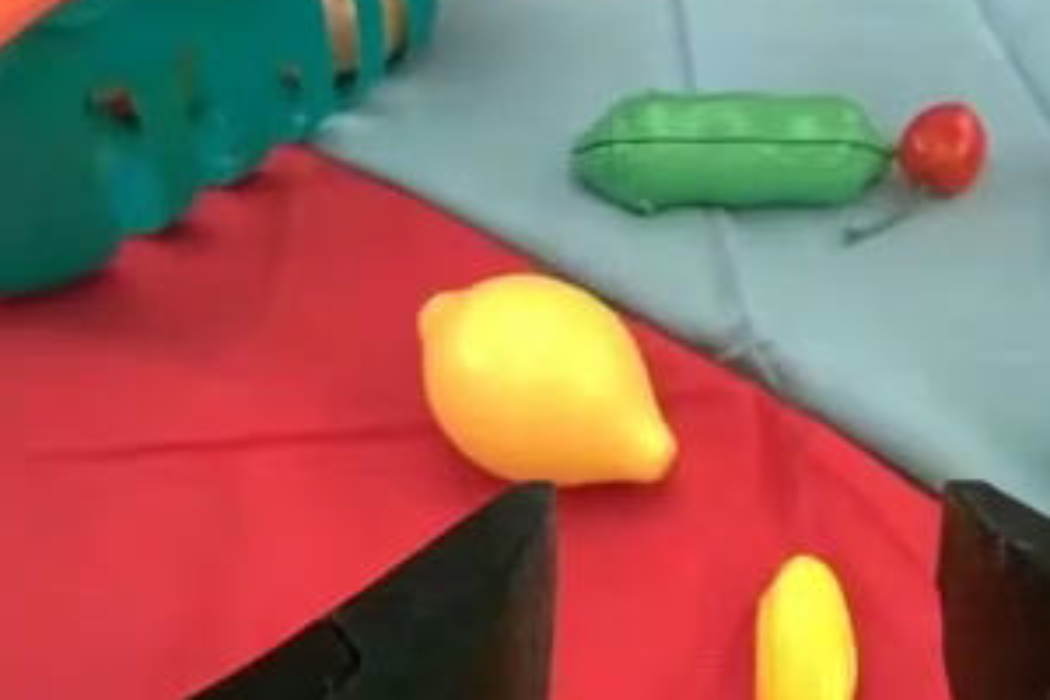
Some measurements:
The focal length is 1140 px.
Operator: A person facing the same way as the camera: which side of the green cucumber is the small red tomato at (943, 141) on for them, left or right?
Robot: right
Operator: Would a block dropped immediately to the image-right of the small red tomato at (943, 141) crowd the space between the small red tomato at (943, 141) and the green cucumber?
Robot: no
